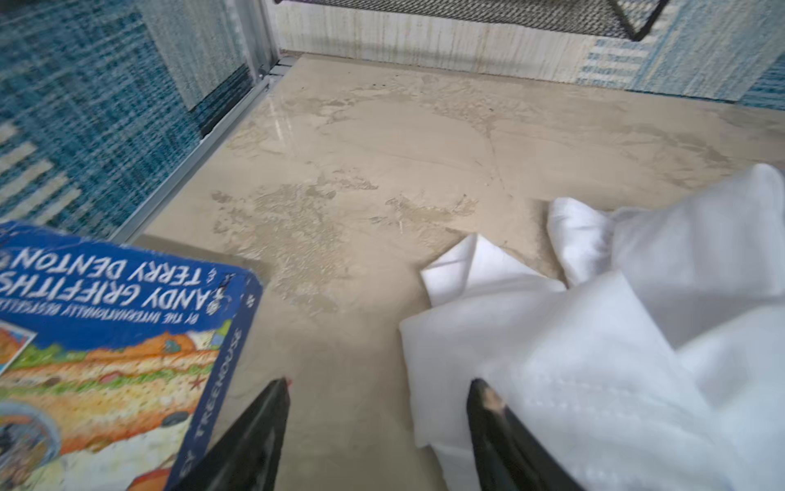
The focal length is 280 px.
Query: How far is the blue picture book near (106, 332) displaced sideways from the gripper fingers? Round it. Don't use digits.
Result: Left thirteen centimetres.
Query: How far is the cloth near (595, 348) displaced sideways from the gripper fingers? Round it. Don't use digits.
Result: Right seven centimetres.
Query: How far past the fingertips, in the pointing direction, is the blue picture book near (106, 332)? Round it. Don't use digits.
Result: Four centimetres.
